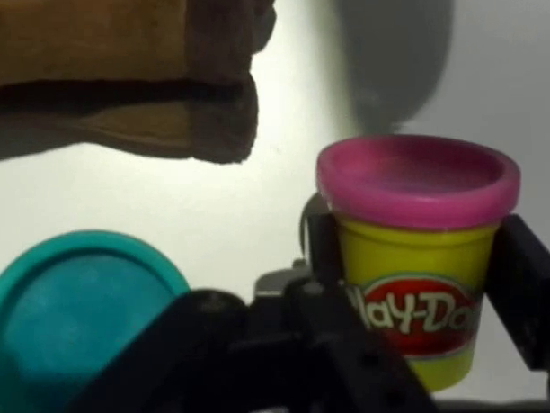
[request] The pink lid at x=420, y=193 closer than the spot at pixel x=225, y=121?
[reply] Yes
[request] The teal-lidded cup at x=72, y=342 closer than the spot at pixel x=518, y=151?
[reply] Yes
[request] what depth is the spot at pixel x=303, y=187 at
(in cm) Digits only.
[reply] 21
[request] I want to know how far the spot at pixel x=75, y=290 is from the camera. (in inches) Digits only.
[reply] 6
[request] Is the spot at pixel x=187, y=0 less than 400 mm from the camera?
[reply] Yes
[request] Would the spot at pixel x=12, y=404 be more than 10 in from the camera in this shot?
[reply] No
